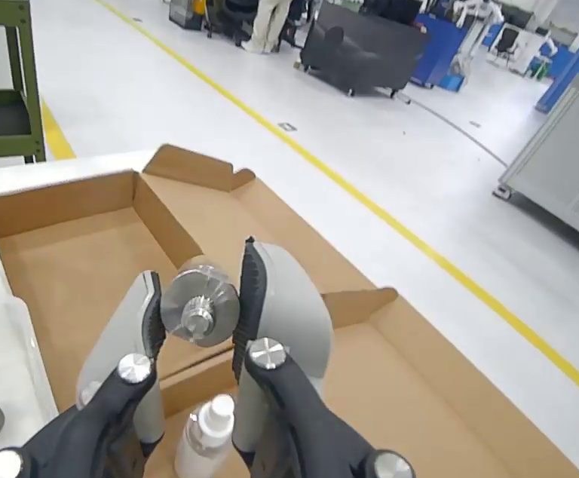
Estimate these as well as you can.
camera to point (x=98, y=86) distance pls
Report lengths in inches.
84.5 inches
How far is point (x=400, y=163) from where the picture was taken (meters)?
2.461 meters
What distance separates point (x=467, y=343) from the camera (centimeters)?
139.5 centimeters
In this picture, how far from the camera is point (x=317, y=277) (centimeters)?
56.4 centimeters
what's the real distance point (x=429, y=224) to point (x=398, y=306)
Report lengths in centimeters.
155.0 centimeters
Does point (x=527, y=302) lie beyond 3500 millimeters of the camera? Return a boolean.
false
